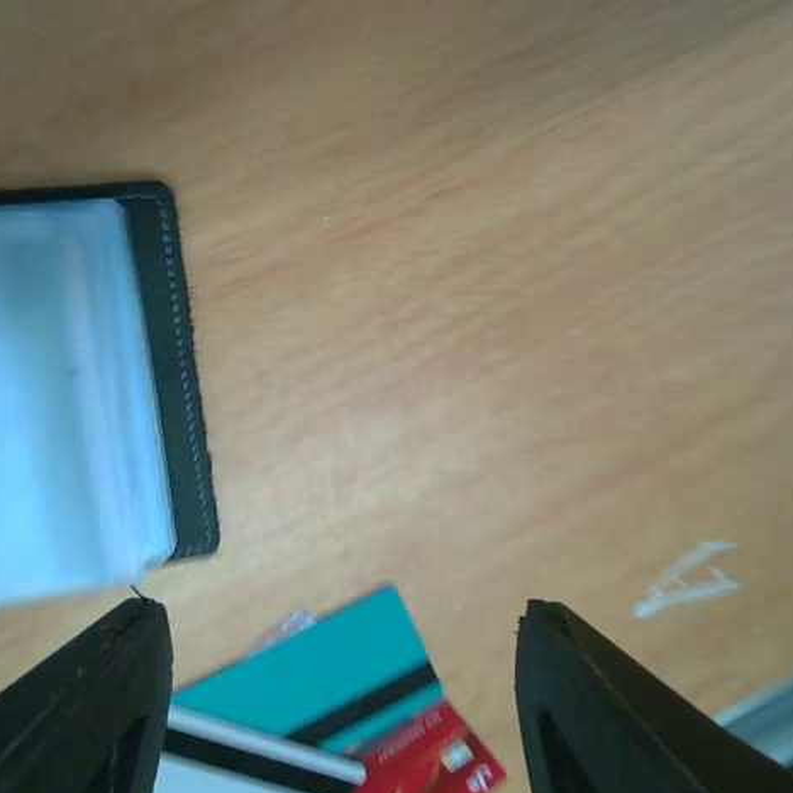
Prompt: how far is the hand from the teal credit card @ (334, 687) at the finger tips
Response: 14.2 centimeters

